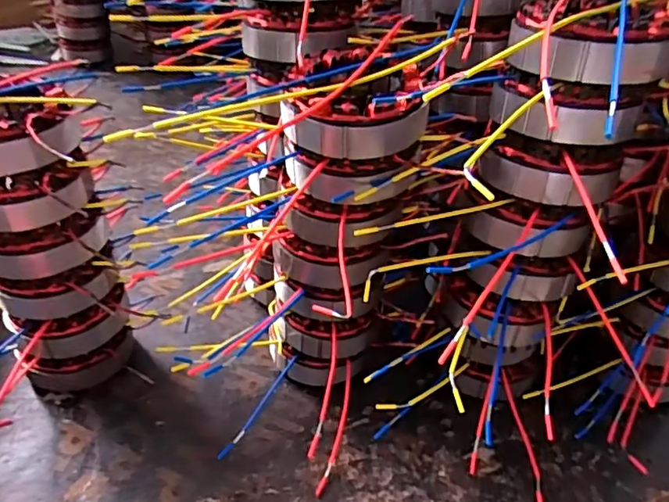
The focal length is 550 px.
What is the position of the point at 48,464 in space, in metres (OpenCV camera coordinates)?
(-0.209, 0.156, 0.404)

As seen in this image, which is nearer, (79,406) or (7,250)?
(7,250)

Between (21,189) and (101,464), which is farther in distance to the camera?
(101,464)

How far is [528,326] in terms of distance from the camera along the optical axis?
1.305 ft

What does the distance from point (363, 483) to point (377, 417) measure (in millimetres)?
58

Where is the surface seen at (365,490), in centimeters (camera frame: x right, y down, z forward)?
(2.2, 17.4, 40.1)

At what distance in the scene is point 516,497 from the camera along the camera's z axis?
401 mm

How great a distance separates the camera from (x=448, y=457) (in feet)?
1.391

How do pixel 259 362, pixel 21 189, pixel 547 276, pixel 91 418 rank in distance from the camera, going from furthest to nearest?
pixel 259 362 > pixel 91 418 > pixel 547 276 > pixel 21 189

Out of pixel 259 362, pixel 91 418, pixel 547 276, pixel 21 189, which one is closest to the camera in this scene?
pixel 21 189

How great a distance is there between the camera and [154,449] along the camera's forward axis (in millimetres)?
418

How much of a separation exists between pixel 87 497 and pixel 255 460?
0.117 m

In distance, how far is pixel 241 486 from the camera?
0.400 metres

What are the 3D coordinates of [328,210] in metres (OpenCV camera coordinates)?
(-0.004, -0.026, 0.356)

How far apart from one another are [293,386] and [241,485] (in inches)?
3.69

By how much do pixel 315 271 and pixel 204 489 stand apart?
17.5 cm

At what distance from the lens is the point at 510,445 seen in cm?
43.5

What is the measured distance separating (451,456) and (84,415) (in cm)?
28.9

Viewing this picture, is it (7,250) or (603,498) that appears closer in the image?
(7,250)

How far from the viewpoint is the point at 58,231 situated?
36.7 cm

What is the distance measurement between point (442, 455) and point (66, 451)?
11.18 inches

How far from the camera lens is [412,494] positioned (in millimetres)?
399

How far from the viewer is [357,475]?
410mm
